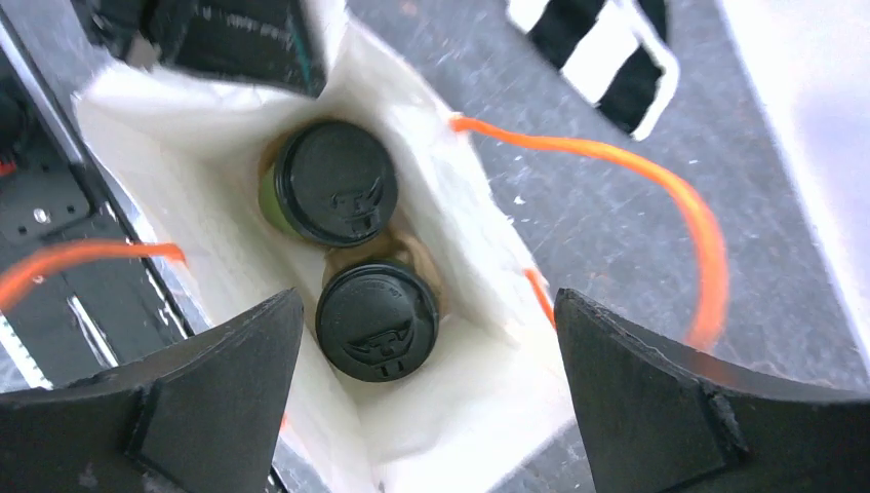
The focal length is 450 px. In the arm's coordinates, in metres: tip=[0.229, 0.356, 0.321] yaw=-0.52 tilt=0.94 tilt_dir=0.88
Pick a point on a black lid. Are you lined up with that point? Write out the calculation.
Black lid: at (376, 324)
Where the gripper would land if lowered vertically: (375, 280)
Offset right in the picture ≈ 0.000 m
Offset up in the picture ≈ -0.031 m
Picture right, in the arm's axes = (cos(yaw), sin(yaw)) = (cos(-0.52), sin(-0.52)) = (0.868, -0.497)
Picture up, in the arm's axes = (-sin(yaw), cos(yaw)) = (0.497, 0.868)
Move = offset right × picture right + offset up × picture up = 0.000 × (0.868, -0.497) + (-0.031) × (0.497, 0.868) = (-0.015, -0.027) m
Goal = tip + move = (0.229, 0.356) + (-0.015, -0.027) = (0.214, 0.329) m
Distance to move = √((-0.015)² + (-0.027)²) = 0.031 m
Lined up (within 0.02 m)? 0.031 ≥ 0.02, so no
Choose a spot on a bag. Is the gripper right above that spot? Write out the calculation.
Bag: at (433, 430)
Where the gripper would land if lowered vertically: (375, 280)
Offset right in the picture ≈ 0.024 m
Offset up in the picture ≈ -0.081 m
Picture right, in the arm's axes = (cos(yaw), sin(yaw)) = (cos(-0.52), sin(-0.52)) = (0.868, -0.497)
Picture up, in the arm's axes = (-sin(yaw), cos(yaw)) = (0.497, 0.868)
Move = offset right × picture right + offset up × picture up = 0.024 × (0.868, -0.497) + (-0.081) × (0.497, 0.868) = (-0.019, -0.082) m
Goal = tip + move = (0.229, 0.356) + (-0.019, -0.082) = (0.210, 0.274) m
Distance to move = √((-0.019)² + (-0.082)²) = 0.084 m
Lined up (within 0.02 m)? 0.084 ≥ 0.02, so no
